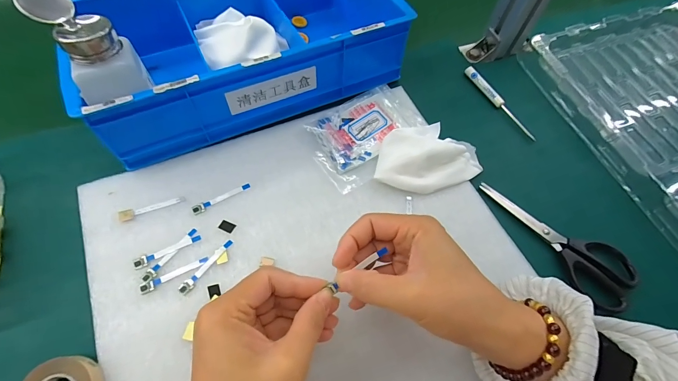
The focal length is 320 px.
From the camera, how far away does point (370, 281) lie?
217 millimetres

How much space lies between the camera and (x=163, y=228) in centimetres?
31.0

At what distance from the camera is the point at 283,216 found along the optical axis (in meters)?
0.324

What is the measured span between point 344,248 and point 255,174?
0.502ft

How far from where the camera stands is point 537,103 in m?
0.430

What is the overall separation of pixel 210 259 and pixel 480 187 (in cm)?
29.2

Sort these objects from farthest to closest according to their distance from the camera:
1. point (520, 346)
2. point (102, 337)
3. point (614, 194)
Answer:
point (614, 194)
point (102, 337)
point (520, 346)

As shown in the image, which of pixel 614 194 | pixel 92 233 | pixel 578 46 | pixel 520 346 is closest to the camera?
pixel 520 346

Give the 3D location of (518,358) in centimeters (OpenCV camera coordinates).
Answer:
(11.9, 11.1, 21.3)

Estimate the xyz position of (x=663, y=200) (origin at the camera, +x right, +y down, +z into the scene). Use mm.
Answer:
(350, 10, 347)

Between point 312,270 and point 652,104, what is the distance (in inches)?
19.60

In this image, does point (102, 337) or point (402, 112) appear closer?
point (102, 337)

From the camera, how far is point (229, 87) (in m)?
0.316

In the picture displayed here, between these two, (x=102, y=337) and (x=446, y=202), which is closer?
(x=102, y=337)

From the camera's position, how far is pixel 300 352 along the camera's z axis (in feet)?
0.636

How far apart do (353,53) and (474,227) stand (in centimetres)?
22.8

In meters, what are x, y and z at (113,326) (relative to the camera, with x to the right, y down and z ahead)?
(-0.189, 0.113, 0.269)

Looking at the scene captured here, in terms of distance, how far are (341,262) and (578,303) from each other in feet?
0.534

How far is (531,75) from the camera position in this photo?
444 millimetres

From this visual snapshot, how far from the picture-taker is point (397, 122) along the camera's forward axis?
0.377 m

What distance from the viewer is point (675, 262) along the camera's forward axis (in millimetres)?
338

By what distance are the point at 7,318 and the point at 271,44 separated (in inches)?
14.38

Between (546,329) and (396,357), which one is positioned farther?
(396,357)
